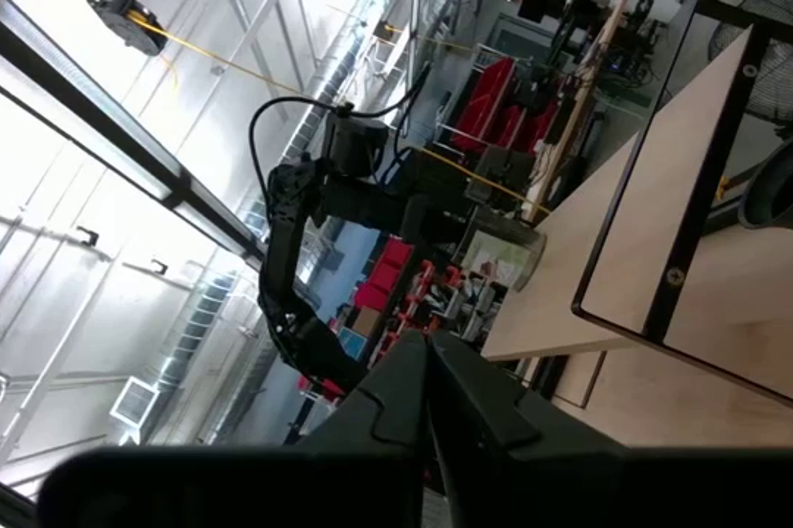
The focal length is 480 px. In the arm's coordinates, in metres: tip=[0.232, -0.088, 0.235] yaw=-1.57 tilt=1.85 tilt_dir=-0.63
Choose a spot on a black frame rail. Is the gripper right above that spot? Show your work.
Black frame rail: pixel (770, 30)
Spot straight below the gripper: right of the image
Gap right in the image ~ 0.266 m (measured parallel to the ground, though from here the point appears left of the landing spot)
Gap up in the image ~ 0.099 m
Image right, in the arm's axes = (cos(yaw), sin(yaw)) = (cos(-1.57), sin(-1.57)) = (0.001, -1.000)
Image up, in the arm's axes = (-sin(yaw), cos(yaw)) = (1.000, 0.001)
Move = gap right * image right + gap up * image up = 0.266 * (0.001, -1.000) + 0.099 * (1.000, 0.001) = (0.099, -0.266) m
Target = tip + move = (0.232, -0.088) + (0.099, -0.266) = (0.331, -0.354) m
Distance to move = sqrt(0.099**2 + (-0.266)**2) = 0.284 m
Lined up (within 0.02 m)? 0.284 >= 0.02, so no
